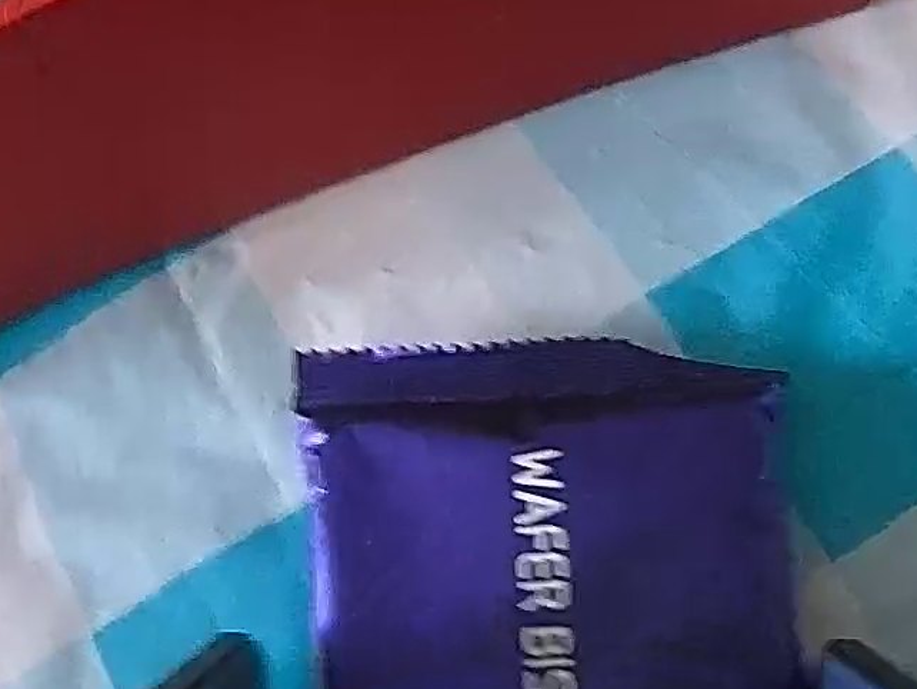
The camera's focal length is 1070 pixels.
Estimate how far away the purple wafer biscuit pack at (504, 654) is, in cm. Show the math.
Actual size ~ 6.7 cm
Opposite edges: (320, 661), (799, 643)
Size in the image = sqrt((799 - 320)**2 + (661 - 643)**2) = 479 px
Distance = focal length * actual size / size in the image = 1070 * 6.7 / 479 = 15.0 cm
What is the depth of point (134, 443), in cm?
18.1
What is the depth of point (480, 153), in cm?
19.2
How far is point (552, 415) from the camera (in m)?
0.152
